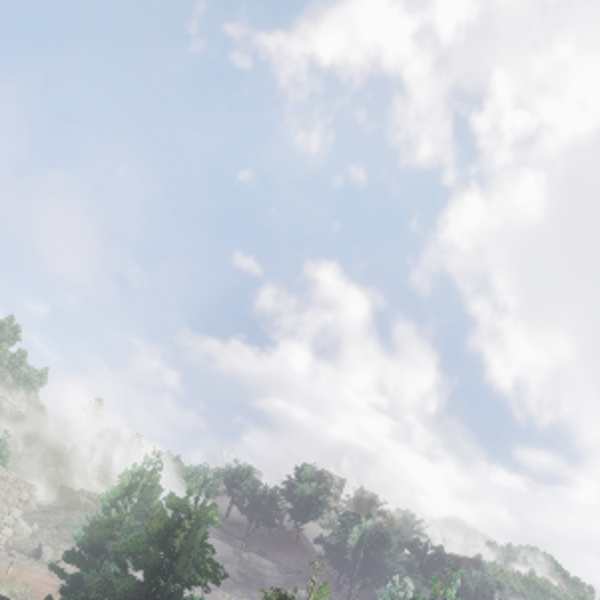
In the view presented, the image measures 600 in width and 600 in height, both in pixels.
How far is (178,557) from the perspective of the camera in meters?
27.0

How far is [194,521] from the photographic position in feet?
91.1

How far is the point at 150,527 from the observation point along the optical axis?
88.2 ft

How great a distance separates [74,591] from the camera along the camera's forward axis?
109 feet

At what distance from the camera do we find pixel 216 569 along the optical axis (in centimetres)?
2772

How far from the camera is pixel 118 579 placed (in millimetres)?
25831

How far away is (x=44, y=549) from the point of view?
67411 millimetres

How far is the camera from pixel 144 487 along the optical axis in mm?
47466

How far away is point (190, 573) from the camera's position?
24794 mm
